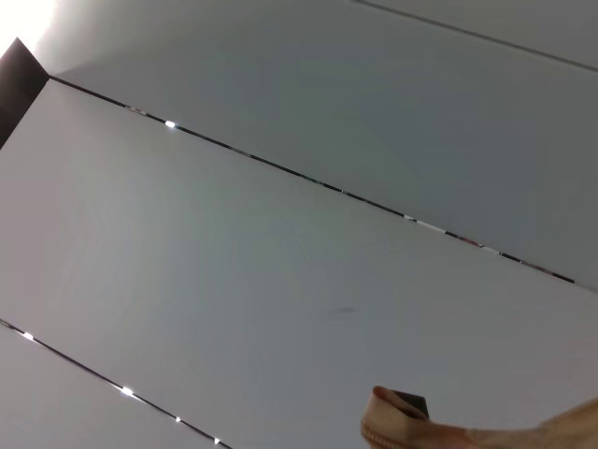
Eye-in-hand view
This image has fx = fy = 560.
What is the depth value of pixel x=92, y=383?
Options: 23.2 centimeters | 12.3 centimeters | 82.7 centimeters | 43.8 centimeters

82.7 centimeters

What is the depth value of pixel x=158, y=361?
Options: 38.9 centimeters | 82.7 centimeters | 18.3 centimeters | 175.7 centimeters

82.7 centimeters

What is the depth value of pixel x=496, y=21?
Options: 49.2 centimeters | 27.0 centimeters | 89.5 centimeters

49.2 centimeters

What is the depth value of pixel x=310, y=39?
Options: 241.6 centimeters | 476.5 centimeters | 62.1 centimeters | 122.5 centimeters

62.1 centimeters

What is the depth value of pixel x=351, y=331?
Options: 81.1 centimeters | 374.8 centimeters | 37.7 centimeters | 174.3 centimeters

81.1 centimeters

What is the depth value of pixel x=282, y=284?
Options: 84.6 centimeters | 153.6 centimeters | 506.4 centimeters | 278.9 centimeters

84.6 centimeters

